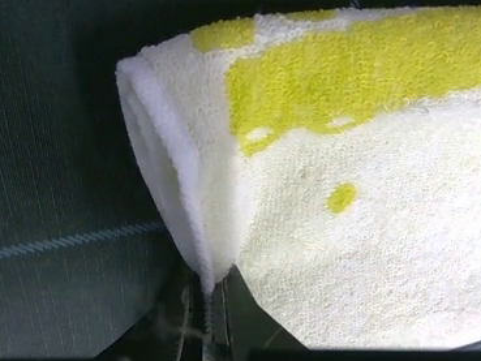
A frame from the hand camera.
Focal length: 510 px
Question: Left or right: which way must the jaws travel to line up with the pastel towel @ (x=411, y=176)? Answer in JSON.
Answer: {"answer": "right"}

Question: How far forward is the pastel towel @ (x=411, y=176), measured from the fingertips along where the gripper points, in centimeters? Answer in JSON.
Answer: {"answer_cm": 1.8}

